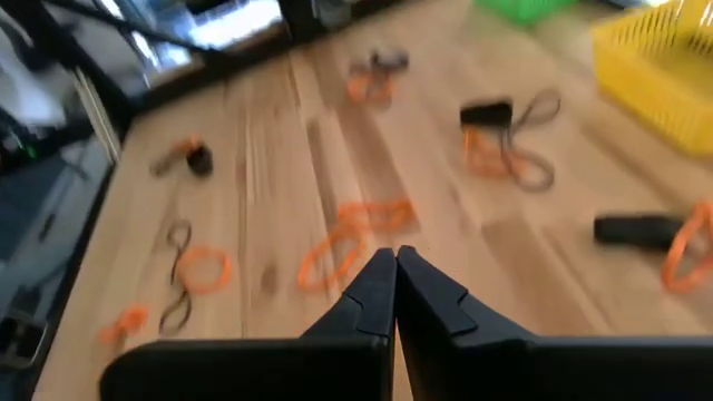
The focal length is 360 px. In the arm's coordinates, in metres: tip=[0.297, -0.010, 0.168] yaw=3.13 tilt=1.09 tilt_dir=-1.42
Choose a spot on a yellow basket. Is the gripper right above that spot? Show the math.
Yellow basket: pixel (652, 43)
Where the gripper would land: (461, 395)
Error right in the image ≈ 0.240 m
Error up in the image ≈ 0.295 m
Image right, in the arm's axes = (cos(yaw), sin(yaw)) = (cos(3.13), sin(3.13)) = (-1.000, 0.012)
Image up, in the arm's axes = (-sin(yaw), cos(yaw)) = (-0.012, -1.000)
Move = error right × image right + error up × image up = 0.240 × (-1.000, 0.012) + 0.295 × (-0.012, -1.000) = (-0.244, -0.292) m
Goal = tip + move = (0.297, -0.010) + (-0.244, -0.292) = (0.053, -0.302) m
Length of the move = √((-0.244)² + (-0.292)²) = 0.381 m
Lined up (within 0.02 m)? 0.381 ≥ 0.02, so no
